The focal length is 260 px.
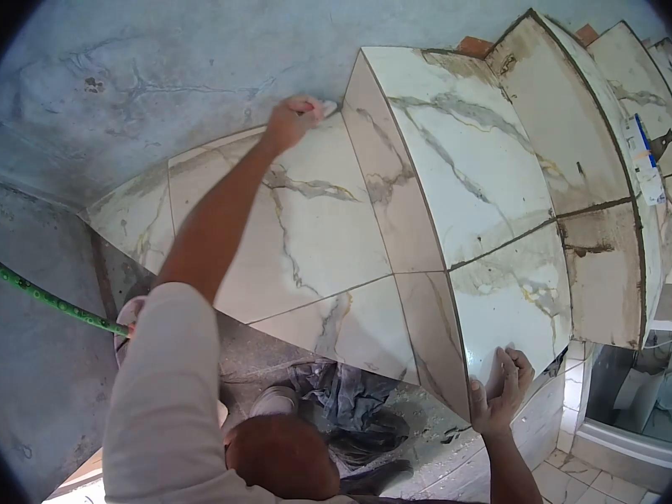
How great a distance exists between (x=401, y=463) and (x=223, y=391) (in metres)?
0.557

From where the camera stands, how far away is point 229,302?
17.38 inches

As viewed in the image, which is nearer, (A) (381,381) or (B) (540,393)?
(A) (381,381)

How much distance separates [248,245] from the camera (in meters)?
0.457

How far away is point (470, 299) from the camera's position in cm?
30.7

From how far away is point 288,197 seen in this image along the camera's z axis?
481mm

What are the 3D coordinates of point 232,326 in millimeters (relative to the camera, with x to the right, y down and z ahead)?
(-242, 172, 552)

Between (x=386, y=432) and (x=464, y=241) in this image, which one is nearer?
(x=464, y=241)

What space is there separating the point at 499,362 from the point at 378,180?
36.4cm

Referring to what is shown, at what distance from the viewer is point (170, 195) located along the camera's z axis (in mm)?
444

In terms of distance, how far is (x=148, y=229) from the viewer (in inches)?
17.08

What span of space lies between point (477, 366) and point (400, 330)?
20.3 centimetres

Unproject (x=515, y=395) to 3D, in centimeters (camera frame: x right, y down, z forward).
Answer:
(25.3, 20.3, 25.8)

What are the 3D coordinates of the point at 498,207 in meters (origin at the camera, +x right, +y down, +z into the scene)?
(0.246, -0.069, 0.333)

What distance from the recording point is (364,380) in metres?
0.558

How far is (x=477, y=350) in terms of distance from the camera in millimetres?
302

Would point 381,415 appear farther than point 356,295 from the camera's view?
Yes

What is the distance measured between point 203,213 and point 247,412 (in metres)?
0.525

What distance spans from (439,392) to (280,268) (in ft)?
1.236

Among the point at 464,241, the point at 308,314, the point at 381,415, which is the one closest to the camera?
the point at 464,241

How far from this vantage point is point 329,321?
0.470m

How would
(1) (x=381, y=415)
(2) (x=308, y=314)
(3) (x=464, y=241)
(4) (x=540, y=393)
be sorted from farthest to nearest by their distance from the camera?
(4) (x=540, y=393) > (1) (x=381, y=415) > (2) (x=308, y=314) > (3) (x=464, y=241)

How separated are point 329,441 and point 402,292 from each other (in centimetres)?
44.2
